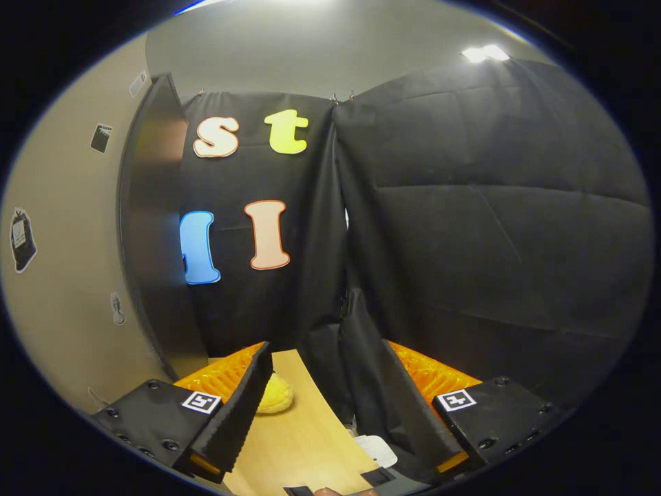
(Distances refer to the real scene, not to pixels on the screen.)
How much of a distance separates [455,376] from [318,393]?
61.6cm

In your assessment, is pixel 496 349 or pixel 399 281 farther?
pixel 399 281

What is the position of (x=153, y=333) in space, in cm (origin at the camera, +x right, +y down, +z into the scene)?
(-28.1, 15.3, 24.0)

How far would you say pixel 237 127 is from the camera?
2.335 ft

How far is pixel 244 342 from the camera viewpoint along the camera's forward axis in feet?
2.596

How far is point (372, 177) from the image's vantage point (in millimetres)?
707

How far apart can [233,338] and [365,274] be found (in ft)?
2.003

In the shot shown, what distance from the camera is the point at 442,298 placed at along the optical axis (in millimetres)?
506

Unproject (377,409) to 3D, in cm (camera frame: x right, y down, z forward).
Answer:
(20.6, 76.9, 67.4)

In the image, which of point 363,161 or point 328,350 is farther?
point 328,350

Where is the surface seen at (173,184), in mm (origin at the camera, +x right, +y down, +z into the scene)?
(-371, -174, 407)

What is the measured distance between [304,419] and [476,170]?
83.3 centimetres

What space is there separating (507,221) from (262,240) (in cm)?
78.9

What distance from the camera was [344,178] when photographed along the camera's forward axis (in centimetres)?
83.8

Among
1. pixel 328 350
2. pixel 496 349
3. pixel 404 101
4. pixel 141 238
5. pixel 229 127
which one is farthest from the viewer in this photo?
pixel 328 350

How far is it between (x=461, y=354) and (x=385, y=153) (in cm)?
72.1

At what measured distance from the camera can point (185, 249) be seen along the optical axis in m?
0.649

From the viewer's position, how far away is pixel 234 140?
0.715 metres

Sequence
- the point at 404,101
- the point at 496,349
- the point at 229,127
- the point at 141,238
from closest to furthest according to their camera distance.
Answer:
the point at 141,238, the point at 496,349, the point at 404,101, the point at 229,127

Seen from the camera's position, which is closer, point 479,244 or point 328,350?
point 479,244

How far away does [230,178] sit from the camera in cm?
73.1

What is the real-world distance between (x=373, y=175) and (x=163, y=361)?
80.6cm

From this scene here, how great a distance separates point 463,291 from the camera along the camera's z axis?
0.456 m
